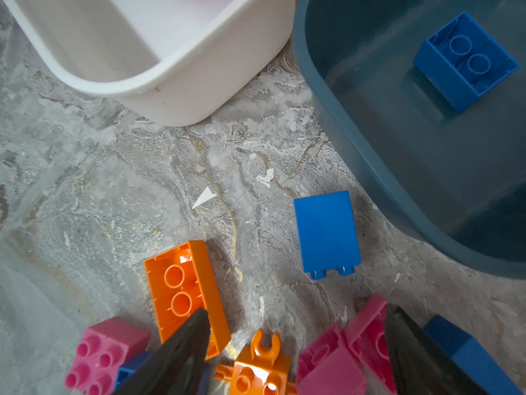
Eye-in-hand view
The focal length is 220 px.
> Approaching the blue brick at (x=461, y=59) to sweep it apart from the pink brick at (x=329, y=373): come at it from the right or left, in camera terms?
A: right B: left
B: left
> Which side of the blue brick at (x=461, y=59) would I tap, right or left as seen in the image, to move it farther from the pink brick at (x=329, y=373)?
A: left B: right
A: left
